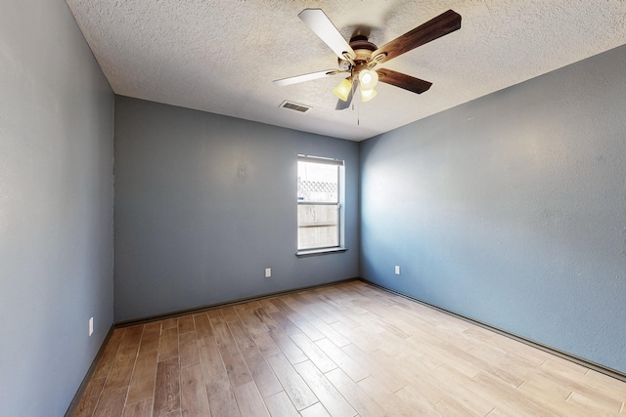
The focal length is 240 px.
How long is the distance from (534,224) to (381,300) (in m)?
1.90

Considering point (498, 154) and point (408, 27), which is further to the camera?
point (498, 154)

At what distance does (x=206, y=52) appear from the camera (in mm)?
1852

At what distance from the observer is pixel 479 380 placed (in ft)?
5.77

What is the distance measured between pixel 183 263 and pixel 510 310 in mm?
3512

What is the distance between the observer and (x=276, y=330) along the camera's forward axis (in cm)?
246

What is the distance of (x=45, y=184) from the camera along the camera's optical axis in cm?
121

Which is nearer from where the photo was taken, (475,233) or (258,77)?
(258,77)

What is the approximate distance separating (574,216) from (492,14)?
5.74 ft

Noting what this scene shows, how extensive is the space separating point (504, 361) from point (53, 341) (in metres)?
3.09

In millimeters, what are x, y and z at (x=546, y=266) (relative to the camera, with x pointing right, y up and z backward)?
(2089, -517, -2150)

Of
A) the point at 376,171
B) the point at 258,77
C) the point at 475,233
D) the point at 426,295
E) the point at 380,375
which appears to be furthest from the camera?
the point at 376,171

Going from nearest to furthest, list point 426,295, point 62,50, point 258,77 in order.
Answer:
point 62,50
point 258,77
point 426,295

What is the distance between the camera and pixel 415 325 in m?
2.59

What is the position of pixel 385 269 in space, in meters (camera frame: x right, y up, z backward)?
(1.12, -0.93, -3.70)

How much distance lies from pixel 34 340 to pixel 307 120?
10.0 ft

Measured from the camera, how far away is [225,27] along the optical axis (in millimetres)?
1607

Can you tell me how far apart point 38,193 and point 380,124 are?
3.39 meters

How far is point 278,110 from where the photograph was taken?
2.92 m

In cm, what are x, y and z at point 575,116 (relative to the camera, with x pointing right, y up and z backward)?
(219, 77, -201)

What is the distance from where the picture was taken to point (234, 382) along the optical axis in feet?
5.68

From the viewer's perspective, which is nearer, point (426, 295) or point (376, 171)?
point (426, 295)

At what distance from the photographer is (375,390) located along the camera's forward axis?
1.67m
